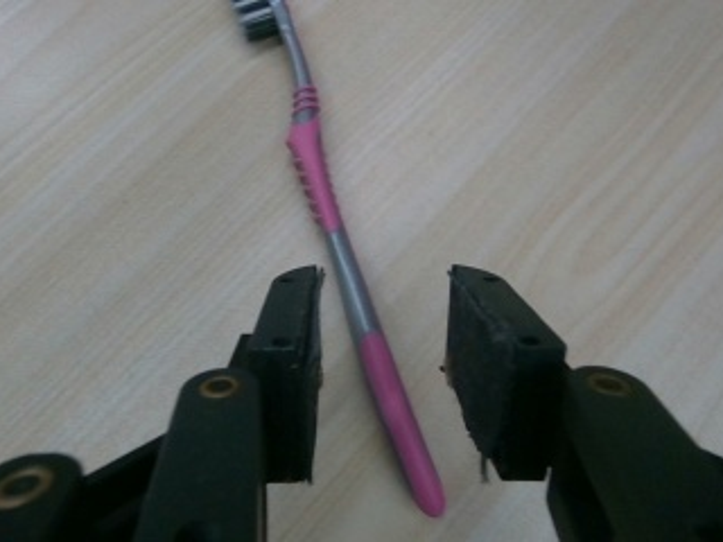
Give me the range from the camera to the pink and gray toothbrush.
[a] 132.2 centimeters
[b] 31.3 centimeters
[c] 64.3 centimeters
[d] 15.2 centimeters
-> [d]
